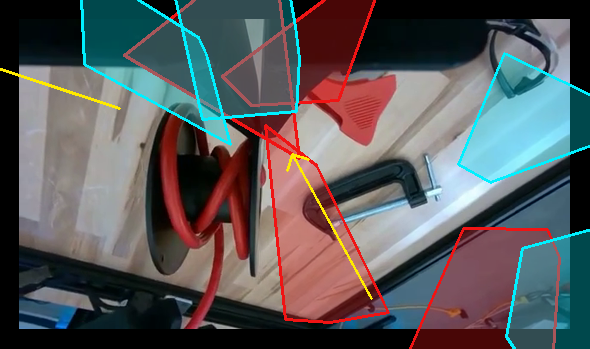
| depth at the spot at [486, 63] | 0.263m. |
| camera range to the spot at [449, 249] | 0.426m. |
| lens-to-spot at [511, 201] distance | 0.374m. |
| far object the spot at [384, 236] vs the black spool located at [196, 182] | The spot at [384, 236]. |
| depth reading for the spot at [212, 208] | 0.109m. |
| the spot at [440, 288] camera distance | 2.287m. |
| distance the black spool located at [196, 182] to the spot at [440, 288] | 2.694m. |
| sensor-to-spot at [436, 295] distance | 2.377m. |
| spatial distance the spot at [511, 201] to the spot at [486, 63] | 0.213m. |
